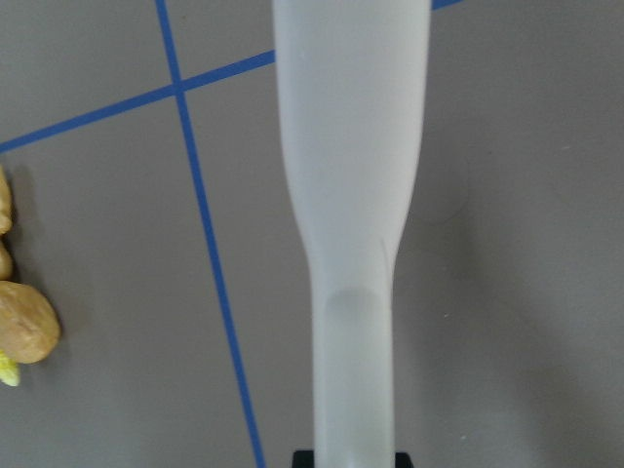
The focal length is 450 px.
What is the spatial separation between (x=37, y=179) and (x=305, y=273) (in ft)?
1.034

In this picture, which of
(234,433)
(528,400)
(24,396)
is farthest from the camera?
(24,396)

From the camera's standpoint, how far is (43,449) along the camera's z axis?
0.535 m

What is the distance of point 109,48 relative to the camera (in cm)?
42.9

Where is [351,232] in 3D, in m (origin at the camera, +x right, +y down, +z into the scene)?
(0.013, 0.000, 0.155)

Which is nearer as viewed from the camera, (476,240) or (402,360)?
(476,240)

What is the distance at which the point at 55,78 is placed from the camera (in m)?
0.456

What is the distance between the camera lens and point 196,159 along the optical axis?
1.359 feet

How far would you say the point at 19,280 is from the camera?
0.511 m

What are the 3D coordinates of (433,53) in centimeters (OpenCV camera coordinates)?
(8.9, -13.3, 33.4)

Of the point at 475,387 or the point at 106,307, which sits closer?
the point at 475,387

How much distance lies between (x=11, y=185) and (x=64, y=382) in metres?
0.228

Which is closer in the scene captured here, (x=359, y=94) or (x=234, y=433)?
(x=359, y=94)

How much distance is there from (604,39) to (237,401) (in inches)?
16.41

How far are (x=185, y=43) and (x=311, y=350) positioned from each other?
0.295 meters

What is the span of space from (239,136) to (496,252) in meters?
0.233

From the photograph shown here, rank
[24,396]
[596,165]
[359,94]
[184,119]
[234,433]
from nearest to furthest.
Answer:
1. [359,94]
2. [596,165]
3. [184,119]
4. [234,433]
5. [24,396]

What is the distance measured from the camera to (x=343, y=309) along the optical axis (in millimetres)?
153

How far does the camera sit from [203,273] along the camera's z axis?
1.403 ft

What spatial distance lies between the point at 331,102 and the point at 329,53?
0.053 feet

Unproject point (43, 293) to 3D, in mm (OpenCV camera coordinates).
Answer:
(-300, 68, 500)

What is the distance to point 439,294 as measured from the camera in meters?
0.357

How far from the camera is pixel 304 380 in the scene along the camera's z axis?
1.332 ft
